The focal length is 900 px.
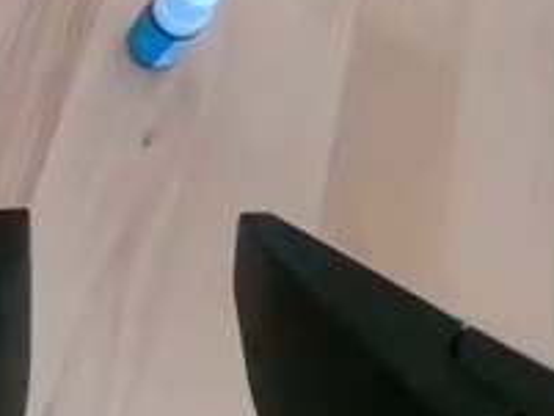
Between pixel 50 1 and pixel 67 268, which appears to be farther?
pixel 50 1

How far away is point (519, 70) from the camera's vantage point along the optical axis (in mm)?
383

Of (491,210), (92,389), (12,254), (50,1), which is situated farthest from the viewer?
(491,210)

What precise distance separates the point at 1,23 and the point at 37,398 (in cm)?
12.0

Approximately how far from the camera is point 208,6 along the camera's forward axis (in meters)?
0.28

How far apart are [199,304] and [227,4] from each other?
0.11 m

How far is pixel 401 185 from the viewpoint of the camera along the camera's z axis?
0.34 m

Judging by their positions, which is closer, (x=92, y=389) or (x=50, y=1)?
(x=92, y=389)

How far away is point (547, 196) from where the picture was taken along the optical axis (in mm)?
367

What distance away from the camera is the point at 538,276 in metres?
0.35

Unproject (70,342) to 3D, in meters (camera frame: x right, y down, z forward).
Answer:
(-0.060, 0.040, 0.262)

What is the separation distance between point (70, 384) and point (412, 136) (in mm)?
159

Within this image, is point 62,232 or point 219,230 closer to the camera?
point 62,232

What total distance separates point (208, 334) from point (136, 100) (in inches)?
3.11

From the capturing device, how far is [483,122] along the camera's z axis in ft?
1.20

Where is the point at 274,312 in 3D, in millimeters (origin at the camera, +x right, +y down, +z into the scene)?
(-1, 11, 96)

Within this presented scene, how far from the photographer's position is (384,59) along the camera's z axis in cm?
35.2

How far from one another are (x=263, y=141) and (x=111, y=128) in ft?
0.18

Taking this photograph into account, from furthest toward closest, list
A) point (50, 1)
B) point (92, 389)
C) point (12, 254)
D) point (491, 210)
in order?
1. point (491, 210)
2. point (50, 1)
3. point (92, 389)
4. point (12, 254)

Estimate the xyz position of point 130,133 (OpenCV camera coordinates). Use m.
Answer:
(-0.048, -0.024, 0.292)

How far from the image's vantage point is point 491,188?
1.169 feet

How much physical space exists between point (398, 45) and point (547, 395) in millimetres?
297

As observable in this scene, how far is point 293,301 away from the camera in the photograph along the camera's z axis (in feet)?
0.30
